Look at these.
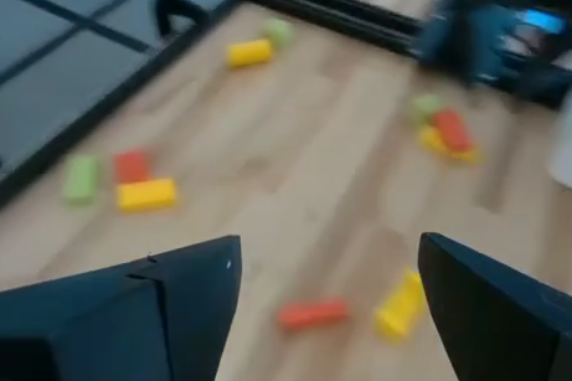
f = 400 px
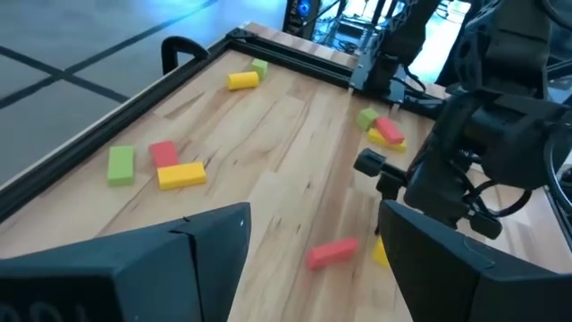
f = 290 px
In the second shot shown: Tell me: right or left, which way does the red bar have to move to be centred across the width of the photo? right
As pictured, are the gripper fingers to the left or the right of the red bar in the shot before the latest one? left
